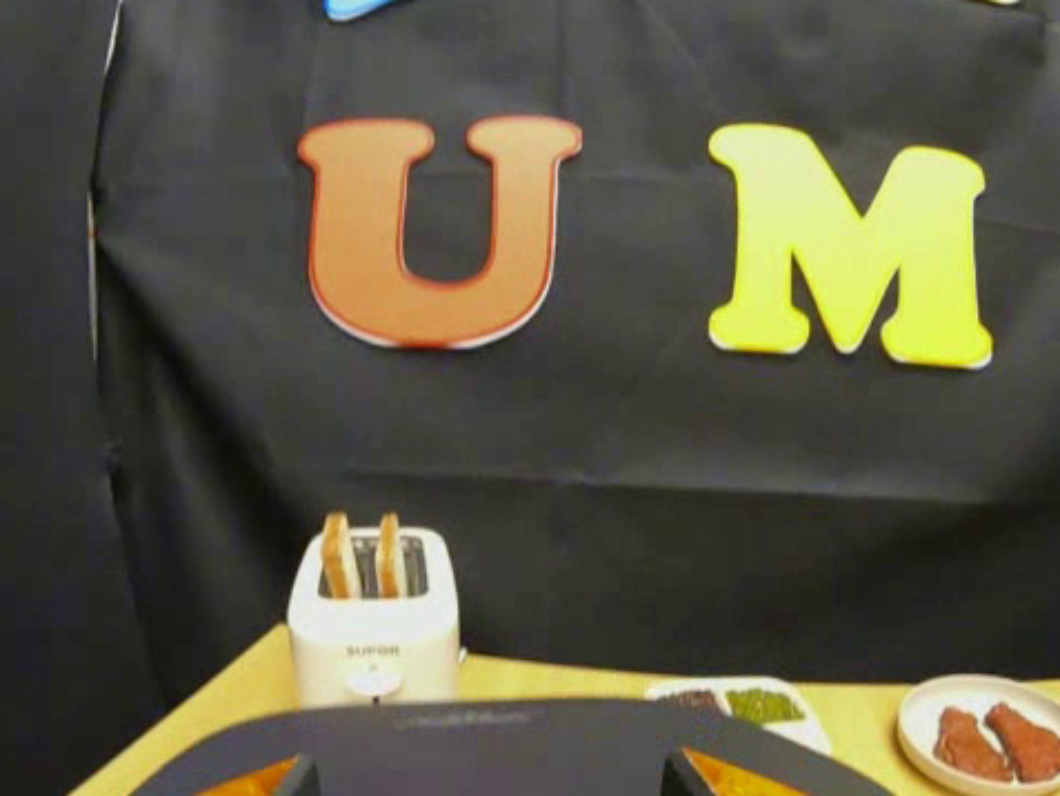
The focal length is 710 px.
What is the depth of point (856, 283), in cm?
64.3
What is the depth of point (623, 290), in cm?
67.7
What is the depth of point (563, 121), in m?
0.645
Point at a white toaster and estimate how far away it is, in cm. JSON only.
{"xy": [381, 648], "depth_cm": 45.5}
